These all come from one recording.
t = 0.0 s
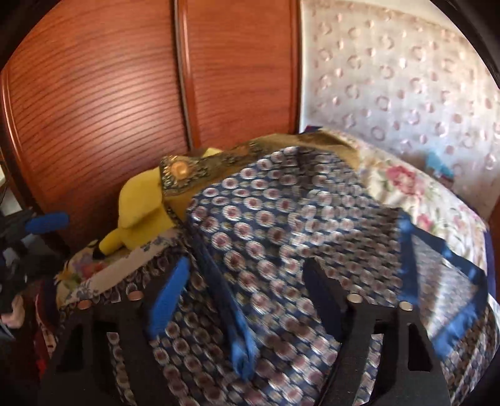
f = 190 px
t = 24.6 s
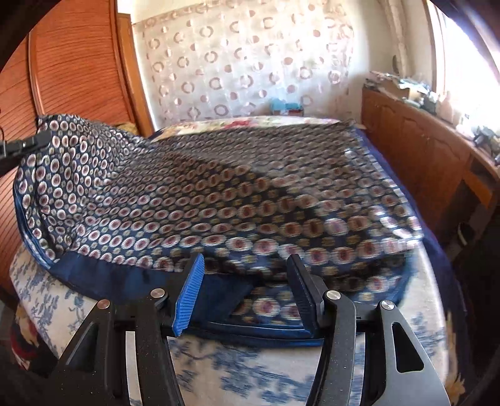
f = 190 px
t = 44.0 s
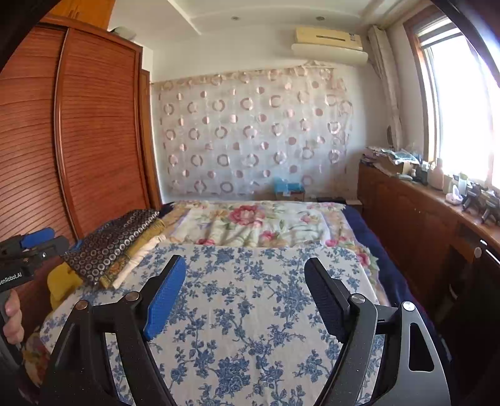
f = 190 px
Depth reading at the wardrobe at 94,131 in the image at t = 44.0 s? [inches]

30.5 inches

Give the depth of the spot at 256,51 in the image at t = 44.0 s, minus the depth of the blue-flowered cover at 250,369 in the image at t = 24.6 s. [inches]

60.7 inches

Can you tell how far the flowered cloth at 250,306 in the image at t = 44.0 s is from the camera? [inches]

13.0 inches

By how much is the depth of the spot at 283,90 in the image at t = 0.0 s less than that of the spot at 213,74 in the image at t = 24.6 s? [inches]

28.7 inches

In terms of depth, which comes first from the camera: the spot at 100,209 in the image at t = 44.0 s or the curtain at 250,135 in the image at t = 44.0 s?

the spot at 100,209 in the image at t = 44.0 s

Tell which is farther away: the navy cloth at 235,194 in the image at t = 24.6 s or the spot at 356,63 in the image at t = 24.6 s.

the spot at 356,63 in the image at t = 24.6 s

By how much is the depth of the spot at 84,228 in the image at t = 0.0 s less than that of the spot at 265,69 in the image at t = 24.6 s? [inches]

40.9 inches

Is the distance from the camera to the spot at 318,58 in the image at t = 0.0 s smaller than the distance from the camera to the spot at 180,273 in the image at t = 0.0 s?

no

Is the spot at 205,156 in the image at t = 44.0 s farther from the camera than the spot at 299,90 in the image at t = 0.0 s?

yes

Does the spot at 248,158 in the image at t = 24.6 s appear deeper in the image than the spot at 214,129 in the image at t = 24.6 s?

no

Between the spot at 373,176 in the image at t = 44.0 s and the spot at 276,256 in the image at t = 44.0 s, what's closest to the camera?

the spot at 276,256 in the image at t = 44.0 s

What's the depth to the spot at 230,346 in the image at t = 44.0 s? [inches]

9.8 inches

